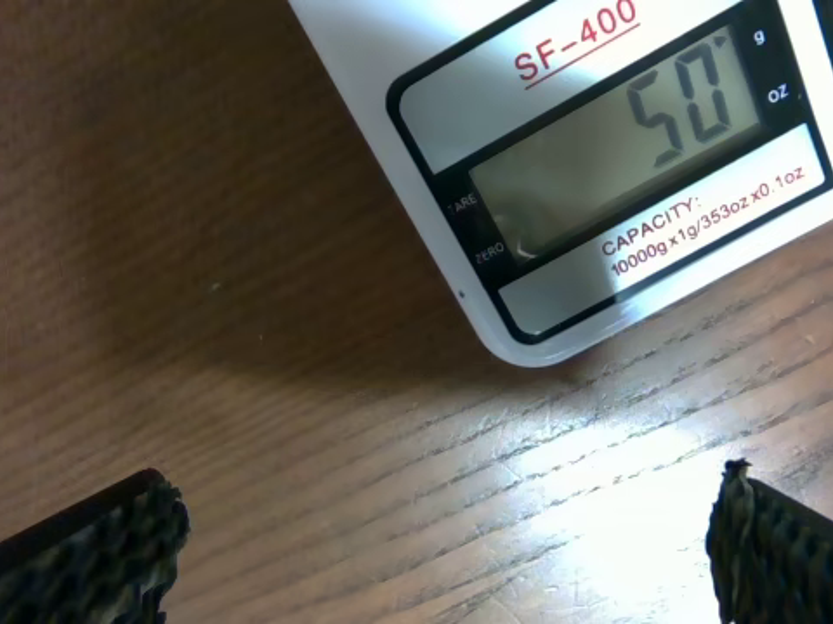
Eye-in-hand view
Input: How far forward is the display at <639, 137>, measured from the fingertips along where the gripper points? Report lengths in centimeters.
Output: The display at <639, 137> is 3.5cm ahead.
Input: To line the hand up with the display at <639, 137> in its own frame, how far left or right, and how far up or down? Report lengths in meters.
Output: It's 0.036m to the right and 0.056m up in the gripper's frame.
